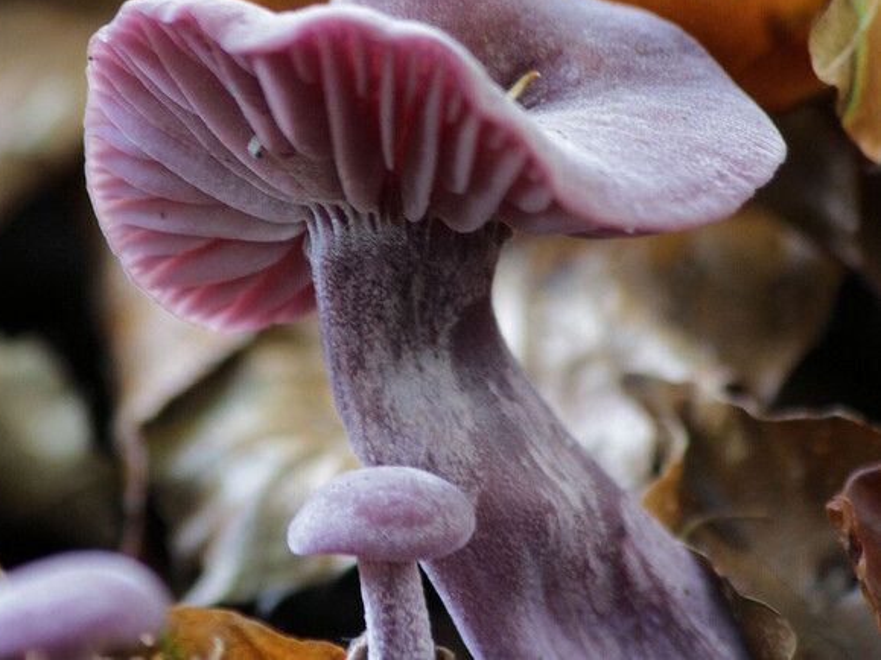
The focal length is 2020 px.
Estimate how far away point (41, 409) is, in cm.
17.7
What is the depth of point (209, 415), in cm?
16.5
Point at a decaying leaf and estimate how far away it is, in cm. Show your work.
Position in the image: (659, 323)
Edge pixels: (516, 353), (836, 283)
Span in the image = √((836 − 516)² + (353 − 283)²) = 328 px
Real span ≈ 2.7 cm
Depth = focal length × real span ÷ span in the image = 2020 × 2.7 ÷ 328 = 16.6 cm
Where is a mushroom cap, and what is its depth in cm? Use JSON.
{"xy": [384, 516], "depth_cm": 11.0}
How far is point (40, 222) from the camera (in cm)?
19.5
